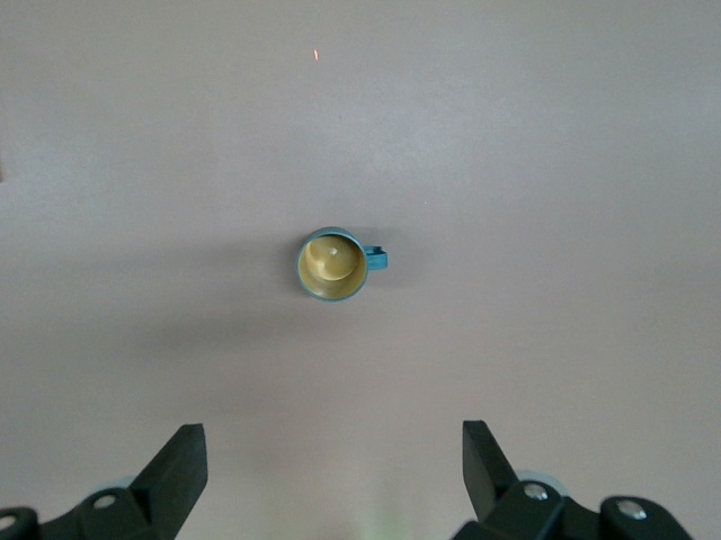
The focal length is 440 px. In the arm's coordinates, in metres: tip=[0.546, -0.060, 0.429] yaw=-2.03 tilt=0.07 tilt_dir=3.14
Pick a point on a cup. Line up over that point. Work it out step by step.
Cup: at (335, 267)
Spot straight below the gripper: (341, 259)
Offset right in the image ~ -0.009 m
Offset up in the image ~ -0.011 m
Image right, in the arm's axes = (cos(yaw), sin(yaw)) = (cos(-2.03), sin(-2.03)) = (-0.443, -0.896)
Image up, in the arm's axes = (-sin(yaw), cos(yaw)) = (0.896, -0.443)
Move = offset right * image right + offset up * image up = -0.009 * (-0.443, -0.896) + (-0.011) * (0.896, -0.443) = (-0.006, 0.013) m
New position = tip + move = (0.546, -0.060) + (-0.006, 0.013) = (0.540, -0.047) m
Distance to move = sqrt((-0.006)**2 + 0.013**2) = 0.014 m
Lined up before the move (within 0.02 m)? 0.014 < 0.02, so yes
